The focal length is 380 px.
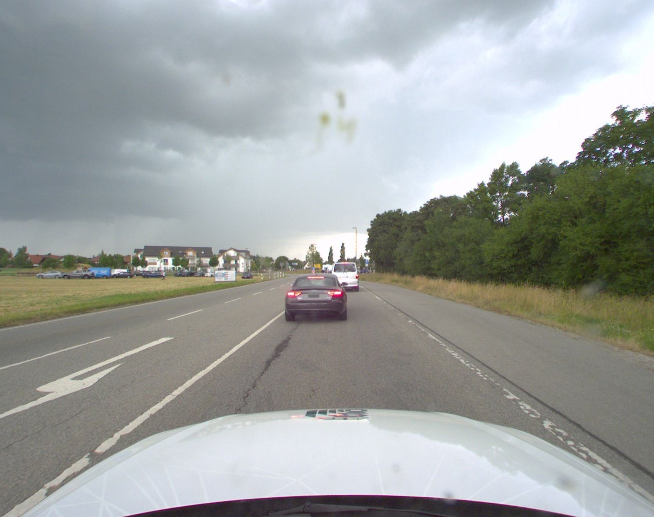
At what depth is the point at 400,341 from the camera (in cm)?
770

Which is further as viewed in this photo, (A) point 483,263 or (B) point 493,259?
(A) point 483,263

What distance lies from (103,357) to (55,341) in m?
2.66

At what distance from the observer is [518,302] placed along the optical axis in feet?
46.0

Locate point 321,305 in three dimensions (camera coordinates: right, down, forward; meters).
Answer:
(-0.14, 1.26, 10.20)

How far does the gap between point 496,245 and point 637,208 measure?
37.4ft

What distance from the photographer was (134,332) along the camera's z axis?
976cm

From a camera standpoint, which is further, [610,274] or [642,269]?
[610,274]

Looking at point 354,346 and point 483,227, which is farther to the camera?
point 483,227

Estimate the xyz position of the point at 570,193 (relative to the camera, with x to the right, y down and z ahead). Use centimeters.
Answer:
(1136, -299, 1754)

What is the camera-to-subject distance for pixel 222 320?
1146 cm

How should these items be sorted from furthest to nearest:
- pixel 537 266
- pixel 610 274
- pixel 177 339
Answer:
pixel 537 266 → pixel 610 274 → pixel 177 339

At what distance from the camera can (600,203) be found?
17.9 metres

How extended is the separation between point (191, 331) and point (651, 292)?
17185 mm

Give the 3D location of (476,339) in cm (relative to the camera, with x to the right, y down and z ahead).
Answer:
(322, 171, 803)

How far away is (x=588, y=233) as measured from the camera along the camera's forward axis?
17.1 metres

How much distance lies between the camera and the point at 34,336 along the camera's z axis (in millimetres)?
9411

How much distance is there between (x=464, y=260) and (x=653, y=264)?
44.3ft

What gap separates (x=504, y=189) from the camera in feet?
132

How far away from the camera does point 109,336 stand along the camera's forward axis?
912cm

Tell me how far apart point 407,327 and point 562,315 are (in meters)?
6.10

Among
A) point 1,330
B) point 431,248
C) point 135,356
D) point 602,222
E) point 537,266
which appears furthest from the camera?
point 431,248

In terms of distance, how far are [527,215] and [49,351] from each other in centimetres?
2081
